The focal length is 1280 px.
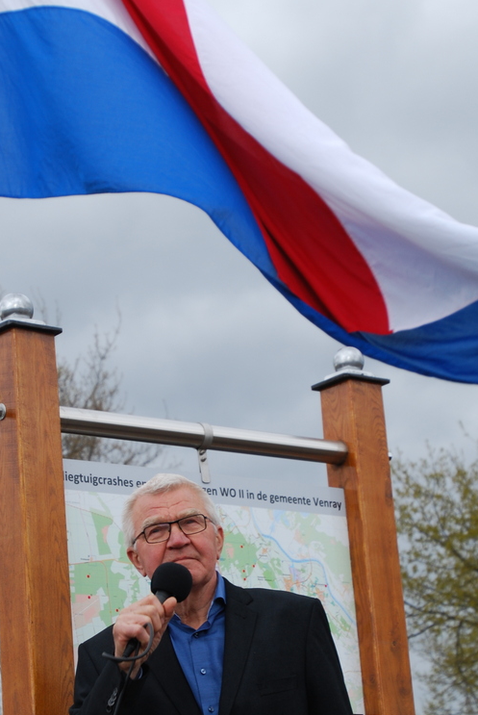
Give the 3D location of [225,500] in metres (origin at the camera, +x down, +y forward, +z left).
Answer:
(0.54, 4.86, 0.05)

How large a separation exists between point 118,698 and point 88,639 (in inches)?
30.7

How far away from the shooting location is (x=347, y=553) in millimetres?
5220

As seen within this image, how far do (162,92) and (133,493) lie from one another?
6.01 feet

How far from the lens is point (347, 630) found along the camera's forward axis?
5.08 m

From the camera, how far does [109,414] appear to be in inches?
180

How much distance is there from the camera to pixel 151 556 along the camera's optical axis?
157 inches

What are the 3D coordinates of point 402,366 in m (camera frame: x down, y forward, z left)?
(0.04, 5.71, -0.73)

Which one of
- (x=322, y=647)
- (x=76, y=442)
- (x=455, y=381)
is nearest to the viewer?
(x=322, y=647)

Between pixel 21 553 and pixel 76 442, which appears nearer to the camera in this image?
pixel 21 553

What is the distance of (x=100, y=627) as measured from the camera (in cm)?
428

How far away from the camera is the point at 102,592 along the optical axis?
14.2 ft

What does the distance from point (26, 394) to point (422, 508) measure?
2288 centimetres

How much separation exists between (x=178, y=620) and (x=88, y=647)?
292 millimetres

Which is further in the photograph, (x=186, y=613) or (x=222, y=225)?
(x=222, y=225)

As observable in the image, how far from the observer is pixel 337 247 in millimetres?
5586

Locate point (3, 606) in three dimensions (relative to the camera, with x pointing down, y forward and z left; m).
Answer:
(0.80, 4.11, 0.76)

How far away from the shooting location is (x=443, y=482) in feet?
87.6

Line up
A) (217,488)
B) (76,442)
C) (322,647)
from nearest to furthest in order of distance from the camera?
1. (322,647)
2. (217,488)
3. (76,442)

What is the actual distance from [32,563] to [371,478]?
1.78 m

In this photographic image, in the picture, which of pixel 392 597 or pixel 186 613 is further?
pixel 392 597

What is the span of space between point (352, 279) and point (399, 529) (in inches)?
820

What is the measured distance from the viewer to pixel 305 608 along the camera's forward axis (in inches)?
160
